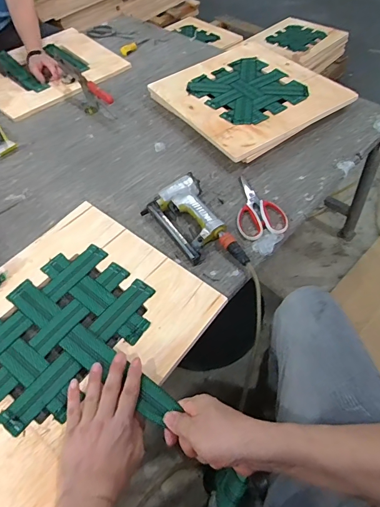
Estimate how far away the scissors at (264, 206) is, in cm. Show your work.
Edge pixels: (239, 181), (288, 221)
True size across the view ≈ 13.8 cm
Size in pixels = √((288 - 239)² + (221 - 181)²) = 63 px
Focal length ≈ 360 px
Depth = focal length × true size / size in pixels = 360 × 13.8 / 63 = 78.9 cm
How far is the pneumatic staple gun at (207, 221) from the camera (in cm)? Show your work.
Edge pixels: (166, 186), (246, 266)
True size across the view ≈ 23.2 cm
Size in pixels = √((246 - 166)² + (266 - 186)²) = 113 px
Depth = focal length × true size / size in pixels = 360 × 23.2 / 113 = 73.9 cm
